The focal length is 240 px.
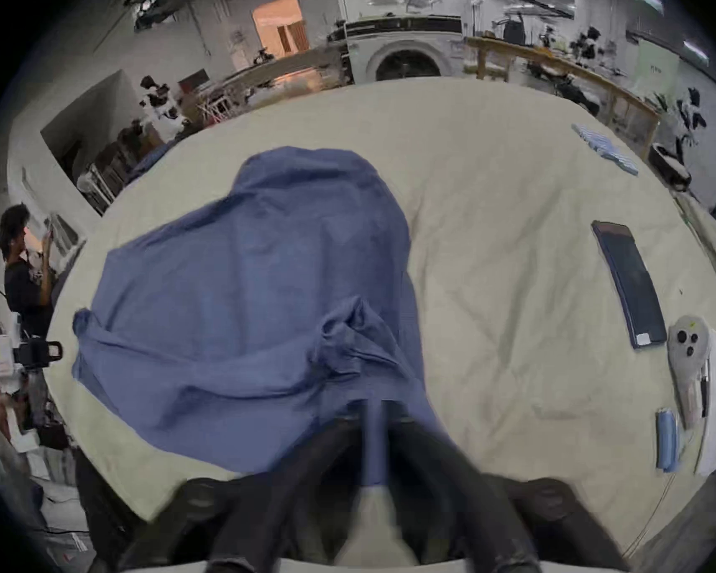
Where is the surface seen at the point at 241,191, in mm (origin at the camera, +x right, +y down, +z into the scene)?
(-148, -120, 265)

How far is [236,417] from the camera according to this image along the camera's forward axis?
0.507ft

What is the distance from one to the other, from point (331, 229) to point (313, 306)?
0.075m

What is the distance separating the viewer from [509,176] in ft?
0.852

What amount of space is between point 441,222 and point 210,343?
10.28 inches

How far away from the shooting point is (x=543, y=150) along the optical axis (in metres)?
0.288

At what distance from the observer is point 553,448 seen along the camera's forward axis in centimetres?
11.5

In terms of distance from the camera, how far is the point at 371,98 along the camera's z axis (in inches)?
20.16

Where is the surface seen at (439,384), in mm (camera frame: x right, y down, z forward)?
(62, 76, 166)

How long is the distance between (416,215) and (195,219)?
0.293 m

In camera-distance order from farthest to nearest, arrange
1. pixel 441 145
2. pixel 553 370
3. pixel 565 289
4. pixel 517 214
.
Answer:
pixel 441 145 → pixel 517 214 → pixel 565 289 → pixel 553 370

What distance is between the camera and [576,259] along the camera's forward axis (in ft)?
0.595

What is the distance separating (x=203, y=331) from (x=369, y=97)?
2.180 feet

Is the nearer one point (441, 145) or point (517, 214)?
point (517, 214)

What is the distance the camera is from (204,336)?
19.5cm

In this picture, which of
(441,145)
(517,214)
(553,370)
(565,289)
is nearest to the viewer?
(553,370)

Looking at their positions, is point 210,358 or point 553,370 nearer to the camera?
point 553,370

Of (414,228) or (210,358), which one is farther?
(414,228)

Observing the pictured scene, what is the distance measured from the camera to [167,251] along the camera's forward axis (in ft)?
0.875

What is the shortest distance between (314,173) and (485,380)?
272mm

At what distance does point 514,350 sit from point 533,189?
0.226m

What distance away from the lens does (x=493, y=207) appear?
0.236 m

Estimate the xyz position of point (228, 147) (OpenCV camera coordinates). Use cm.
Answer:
(-35.3, -37.5, 51.4)
